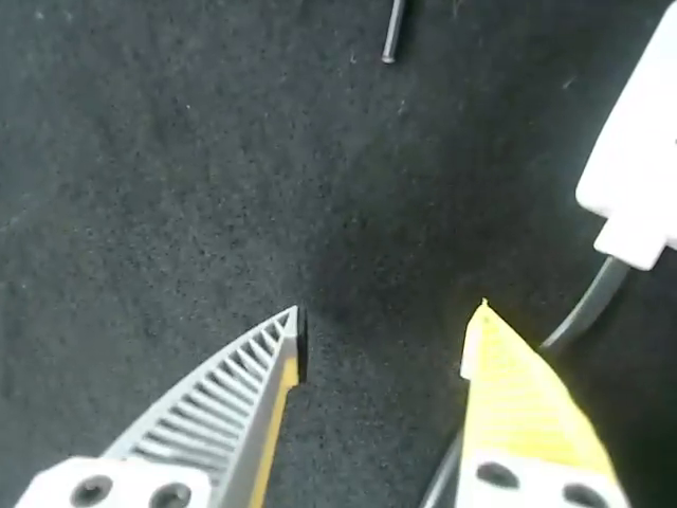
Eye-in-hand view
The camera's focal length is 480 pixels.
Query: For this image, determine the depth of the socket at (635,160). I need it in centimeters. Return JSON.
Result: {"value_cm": 9.6}
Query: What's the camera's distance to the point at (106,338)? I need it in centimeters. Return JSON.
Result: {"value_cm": 14.6}
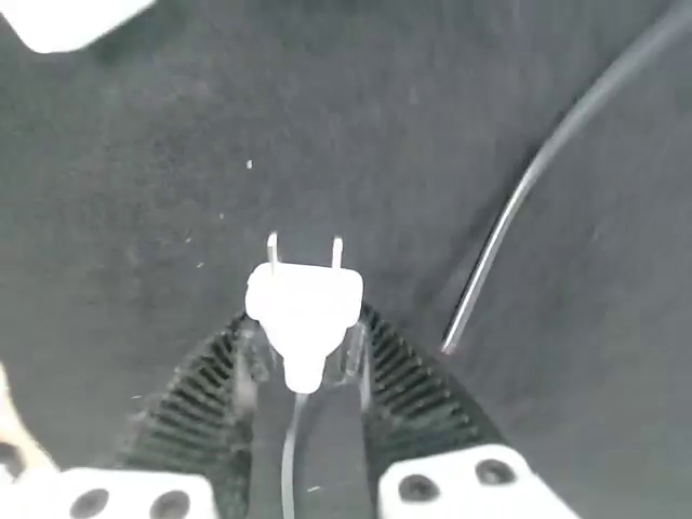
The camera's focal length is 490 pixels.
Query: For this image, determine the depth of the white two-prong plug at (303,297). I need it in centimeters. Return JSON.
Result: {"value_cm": 11.8}
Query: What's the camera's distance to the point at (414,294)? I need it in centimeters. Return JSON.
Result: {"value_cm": 16.7}
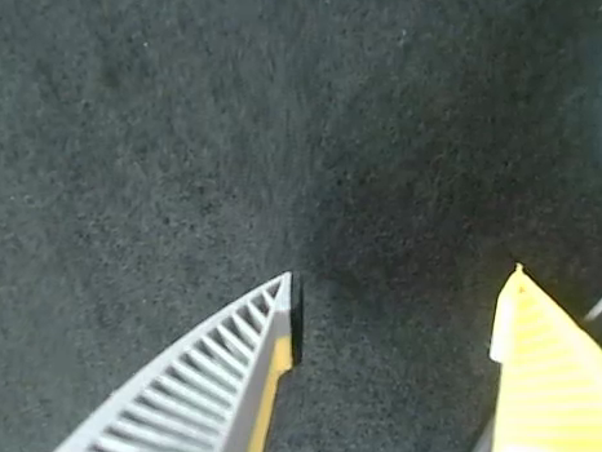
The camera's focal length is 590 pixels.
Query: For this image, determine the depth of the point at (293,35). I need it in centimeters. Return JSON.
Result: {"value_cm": 12.1}
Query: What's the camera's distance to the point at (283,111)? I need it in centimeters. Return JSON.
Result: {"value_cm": 12.5}
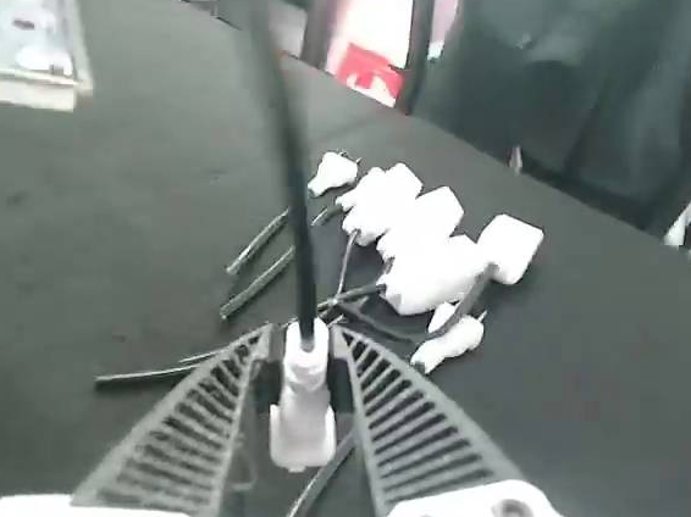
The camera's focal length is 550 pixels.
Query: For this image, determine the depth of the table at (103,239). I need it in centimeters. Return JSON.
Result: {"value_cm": 26.5}
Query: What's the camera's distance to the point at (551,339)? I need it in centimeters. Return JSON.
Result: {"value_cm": 28.8}
